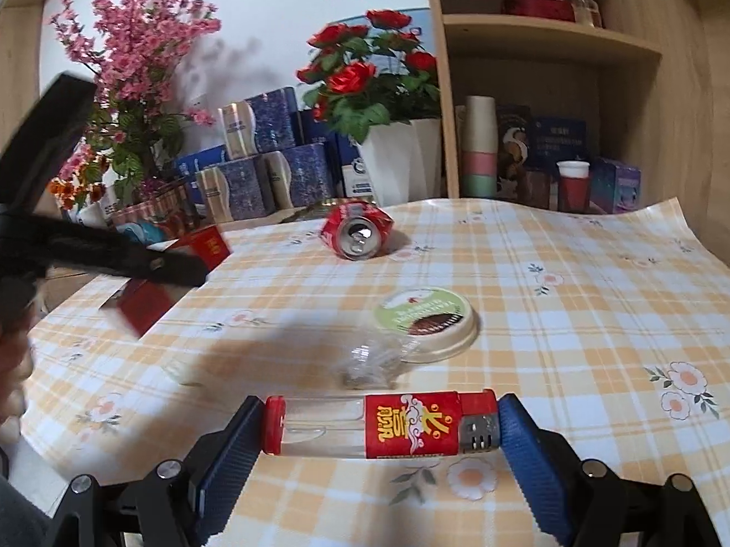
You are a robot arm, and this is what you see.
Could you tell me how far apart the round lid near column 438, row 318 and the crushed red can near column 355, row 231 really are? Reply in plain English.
About 190 millimetres.
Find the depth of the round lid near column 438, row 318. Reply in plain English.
256 millimetres.
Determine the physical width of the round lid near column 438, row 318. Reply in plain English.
Looks like 65 millimetres.
